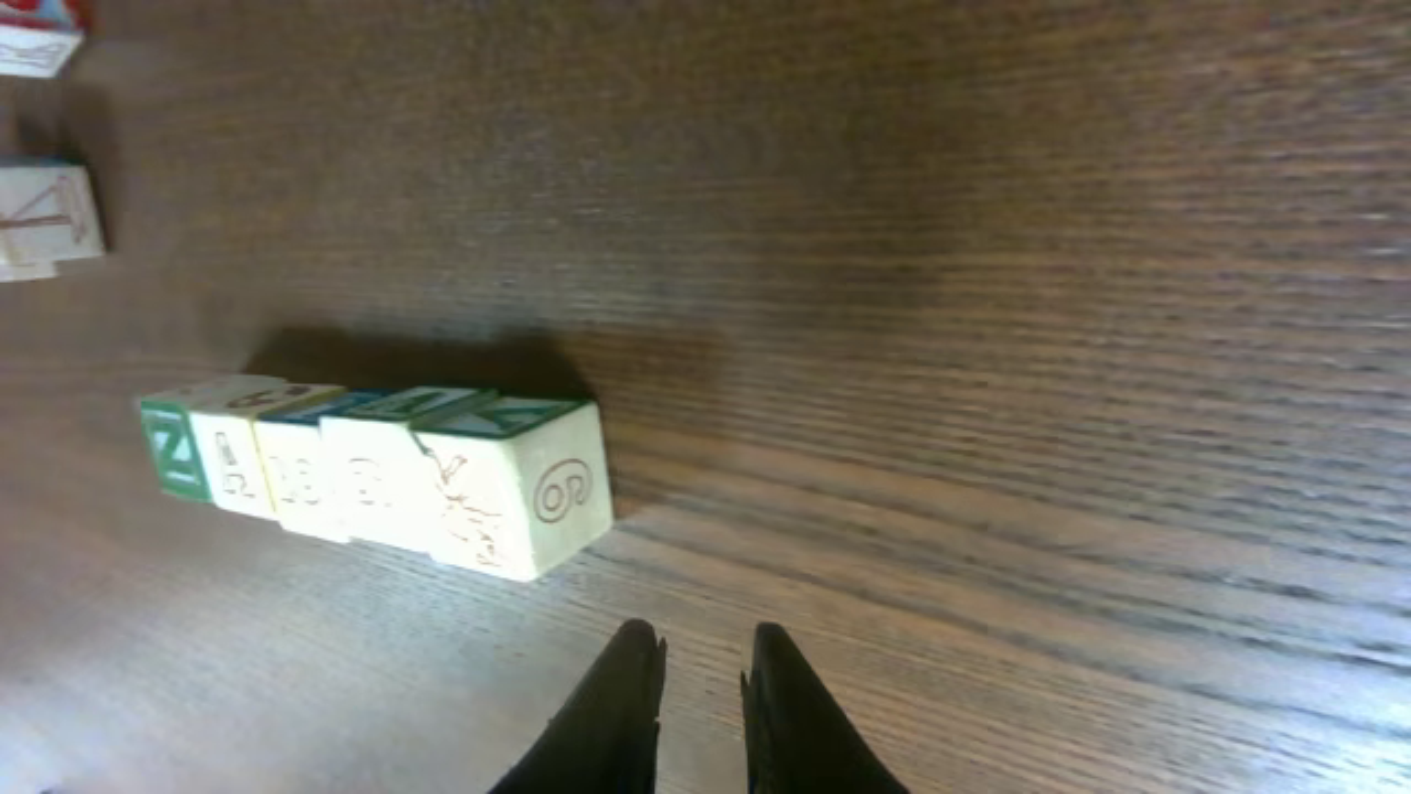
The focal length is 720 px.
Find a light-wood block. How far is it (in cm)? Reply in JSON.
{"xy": [512, 455], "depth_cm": 13.8}
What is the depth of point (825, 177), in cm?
12.1
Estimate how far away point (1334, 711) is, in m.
0.104
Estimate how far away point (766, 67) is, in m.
0.121
